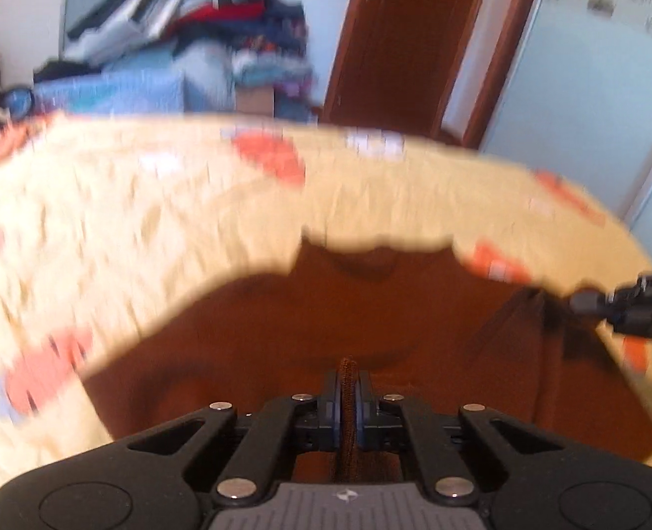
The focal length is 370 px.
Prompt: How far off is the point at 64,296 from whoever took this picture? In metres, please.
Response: Around 0.231m.

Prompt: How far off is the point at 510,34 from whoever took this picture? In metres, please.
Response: Around 1.129m.

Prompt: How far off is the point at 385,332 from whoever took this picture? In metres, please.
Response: Around 0.267m.

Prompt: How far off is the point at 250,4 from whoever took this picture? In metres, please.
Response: Around 1.437m.

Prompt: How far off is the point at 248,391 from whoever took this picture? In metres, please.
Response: Around 0.205m.

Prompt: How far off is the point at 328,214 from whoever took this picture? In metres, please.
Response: Around 0.382m.

